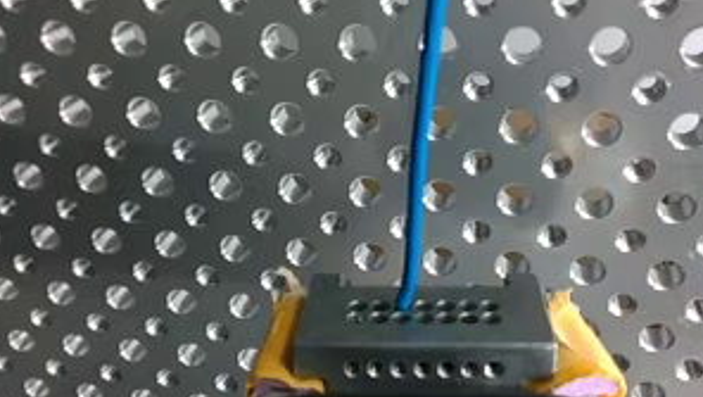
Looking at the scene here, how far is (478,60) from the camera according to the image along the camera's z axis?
0.171 metres

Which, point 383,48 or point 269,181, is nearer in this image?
point 383,48

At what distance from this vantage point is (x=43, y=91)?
0.668 feet

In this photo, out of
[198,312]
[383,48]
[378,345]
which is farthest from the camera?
[198,312]

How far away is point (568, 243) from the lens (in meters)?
0.186

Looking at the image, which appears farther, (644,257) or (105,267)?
(105,267)

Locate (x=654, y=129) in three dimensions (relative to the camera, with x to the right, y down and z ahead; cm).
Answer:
(7.3, -1.7, 16.8)

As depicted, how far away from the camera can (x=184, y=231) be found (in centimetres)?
21.3

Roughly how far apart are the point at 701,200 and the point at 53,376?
0.212 metres

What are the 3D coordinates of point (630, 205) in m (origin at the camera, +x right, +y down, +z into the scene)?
(0.071, 0.002, 0.178)

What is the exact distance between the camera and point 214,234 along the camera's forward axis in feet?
0.692

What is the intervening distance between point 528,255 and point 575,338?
0.079m

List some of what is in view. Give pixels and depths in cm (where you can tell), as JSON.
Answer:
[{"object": "dark grey block", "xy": [428, 343], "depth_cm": 10.5}, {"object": "cable", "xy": [421, 127]}]

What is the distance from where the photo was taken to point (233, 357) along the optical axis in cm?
23.0

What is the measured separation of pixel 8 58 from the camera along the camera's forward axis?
202mm

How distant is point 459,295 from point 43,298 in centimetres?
16.8

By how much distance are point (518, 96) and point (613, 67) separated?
0.075 ft

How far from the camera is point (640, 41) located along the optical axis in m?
0.161
